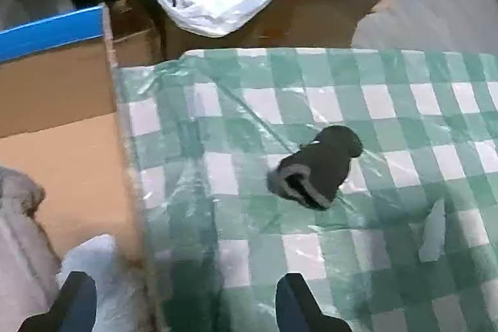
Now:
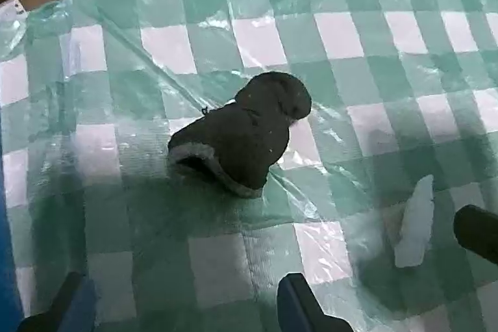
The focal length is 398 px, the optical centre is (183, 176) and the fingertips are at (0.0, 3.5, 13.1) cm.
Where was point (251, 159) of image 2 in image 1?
[330, 179]
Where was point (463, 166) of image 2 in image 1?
[467, 196]
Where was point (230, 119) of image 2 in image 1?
[318, 152]
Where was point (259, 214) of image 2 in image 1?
[328, 221]
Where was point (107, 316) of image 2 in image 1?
[228, 284]
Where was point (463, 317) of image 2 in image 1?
[471, 305]
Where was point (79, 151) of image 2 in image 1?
[207, 170]
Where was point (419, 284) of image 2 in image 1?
[437, 276]
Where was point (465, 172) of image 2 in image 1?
[468, 200]
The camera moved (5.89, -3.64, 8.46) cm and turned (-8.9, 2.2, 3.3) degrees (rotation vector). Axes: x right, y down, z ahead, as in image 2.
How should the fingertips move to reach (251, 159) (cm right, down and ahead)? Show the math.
Match in image 1: (330, 179)
Lens distortion: too large to triangulate
Depth by eye ≈ 17.5 cm
Right of the camera = (x - centre x) * depth / focal length = (251 - 183) * 17.5 / 398 = 3.0 cm
Down from the camera = (y - centre y) * depth / focal length = (159 - 176) * 17.5 / 398 = -0.7 cm
From the fingertips = (right, down, depth) - fingertips = (3.0, -0.7, 17.5) - (0.0, 3.5, 13.1) = (3.0, -4.2, 4.4) cm
Between the fingers? no
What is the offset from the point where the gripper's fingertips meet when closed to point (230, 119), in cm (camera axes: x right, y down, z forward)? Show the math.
Match in image 1: (318, 152)
Lens distortion: too large to triangulate
Depth by eye ≈ 17.2 cm
Right of the camera = (x - centre x) * depth / focal length = (230 - 183) * 17.2 / 398 = 2.0 cm
Down from the camera = (y - centre y) * depth / focal length = (119 - 176) * 17.2 / 398 = -2.5 cm
From the fingertips = (right, down, depth) - fingertips = (2.0, -2.5, 17.2) - (0.0, 3.5, 13.1) = (2.0, -6.0, 4.1) cm
Between the fingers? no
